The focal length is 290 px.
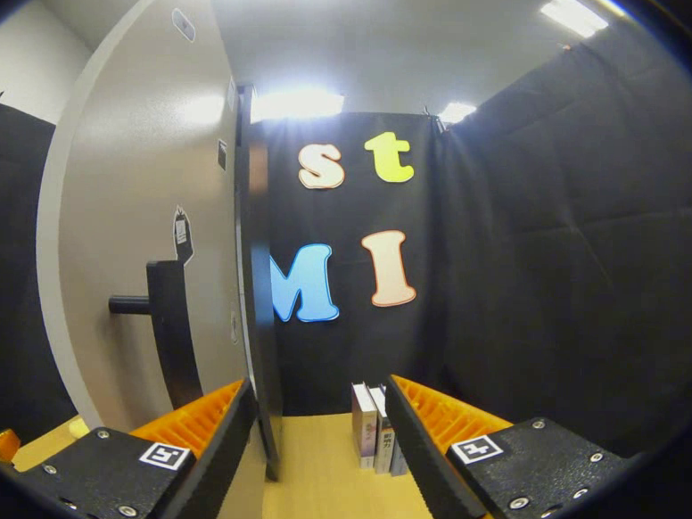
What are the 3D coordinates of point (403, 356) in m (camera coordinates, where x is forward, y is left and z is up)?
(0.988, -0.219, -0.402)

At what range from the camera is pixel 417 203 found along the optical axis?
3.665 ft

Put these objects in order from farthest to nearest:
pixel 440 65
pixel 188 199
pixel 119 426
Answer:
pixel 440 65 → pixel 188 199 → pixel 119 426

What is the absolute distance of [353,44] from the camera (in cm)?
167.3

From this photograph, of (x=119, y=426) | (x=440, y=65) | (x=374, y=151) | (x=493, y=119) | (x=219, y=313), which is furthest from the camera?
(x=440, y=65)

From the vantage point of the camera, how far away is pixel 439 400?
0.368 ft

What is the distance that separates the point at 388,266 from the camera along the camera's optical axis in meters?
1.045

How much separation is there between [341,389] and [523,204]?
0.943m

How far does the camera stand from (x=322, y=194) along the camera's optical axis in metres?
1.087

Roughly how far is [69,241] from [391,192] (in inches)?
44.25

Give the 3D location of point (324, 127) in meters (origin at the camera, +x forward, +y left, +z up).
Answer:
(1.178, 0.086, 0.686)

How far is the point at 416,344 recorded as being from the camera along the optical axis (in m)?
0.998

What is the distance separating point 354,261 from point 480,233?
0.471 metres

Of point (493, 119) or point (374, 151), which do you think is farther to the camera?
point (374, 151)

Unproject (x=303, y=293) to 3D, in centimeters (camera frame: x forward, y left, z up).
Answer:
(99.0, 14.7, -13.8)

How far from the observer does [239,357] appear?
37.8cm

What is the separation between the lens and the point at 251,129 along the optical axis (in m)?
0.412

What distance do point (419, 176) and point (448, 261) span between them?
16.85 inches

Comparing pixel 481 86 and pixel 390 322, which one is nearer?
pixel 390 322

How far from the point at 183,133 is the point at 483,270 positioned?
0.942m

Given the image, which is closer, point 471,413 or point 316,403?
point 471,413

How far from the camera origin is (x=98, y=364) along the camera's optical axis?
0.314ft

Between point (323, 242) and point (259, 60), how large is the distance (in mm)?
2099
